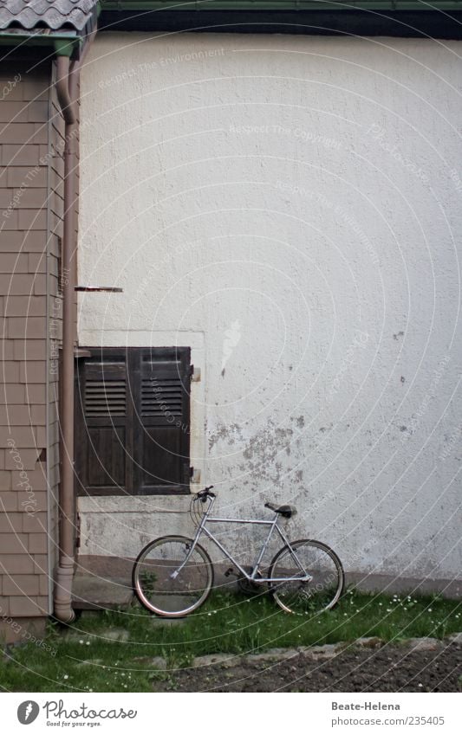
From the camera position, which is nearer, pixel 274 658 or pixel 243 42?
pixel 274 658

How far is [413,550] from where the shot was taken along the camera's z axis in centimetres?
688

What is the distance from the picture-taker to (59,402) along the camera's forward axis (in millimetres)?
6277

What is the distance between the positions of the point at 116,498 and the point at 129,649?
1.38 metres

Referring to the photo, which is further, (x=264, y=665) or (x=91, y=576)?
(x=91, y=576)

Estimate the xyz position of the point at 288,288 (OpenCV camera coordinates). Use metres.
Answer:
(0.45, -0.63, 6.76)

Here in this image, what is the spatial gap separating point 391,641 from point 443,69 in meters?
4.37

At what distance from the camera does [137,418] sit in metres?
6.78

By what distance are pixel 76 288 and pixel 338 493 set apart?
262 centimetres

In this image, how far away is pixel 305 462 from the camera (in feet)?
22.5

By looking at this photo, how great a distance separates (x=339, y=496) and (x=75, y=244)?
9.49 ft

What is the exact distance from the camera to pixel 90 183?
22.0ft

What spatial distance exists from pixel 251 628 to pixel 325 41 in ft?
14.8

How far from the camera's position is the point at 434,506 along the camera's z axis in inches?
270

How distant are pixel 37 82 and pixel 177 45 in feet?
4.55

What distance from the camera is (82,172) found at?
6703 mm

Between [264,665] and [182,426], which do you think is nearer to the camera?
[264,665]

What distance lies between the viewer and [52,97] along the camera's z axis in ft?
19.2

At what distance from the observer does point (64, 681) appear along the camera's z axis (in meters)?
5.17

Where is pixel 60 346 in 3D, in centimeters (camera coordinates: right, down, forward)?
(-126, -15, 630)

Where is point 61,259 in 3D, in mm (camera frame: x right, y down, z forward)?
(-1251, -798, 6262)
